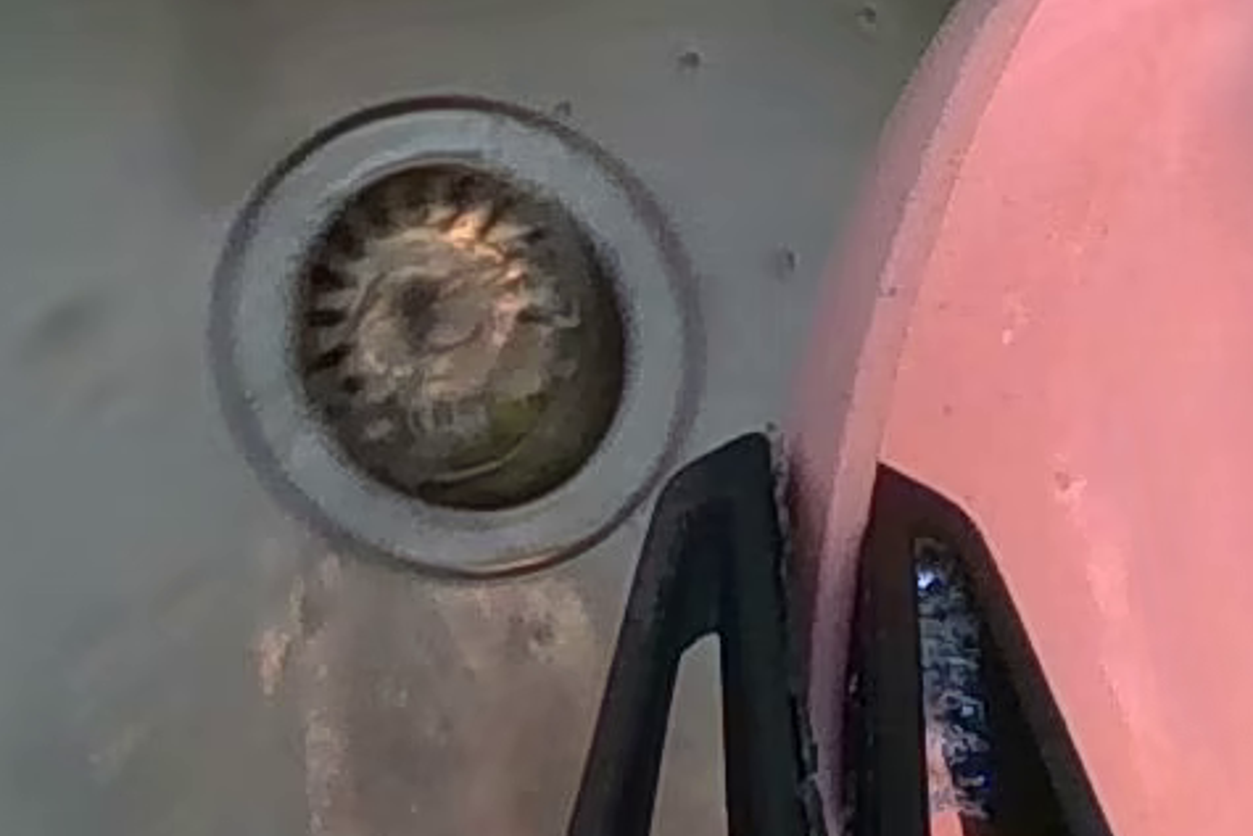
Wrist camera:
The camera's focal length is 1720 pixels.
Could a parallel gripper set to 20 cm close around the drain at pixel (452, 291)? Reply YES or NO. YES
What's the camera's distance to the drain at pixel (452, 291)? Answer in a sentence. The distance from the camera to the drain at pixel (452, 291) is 42.7 cm.
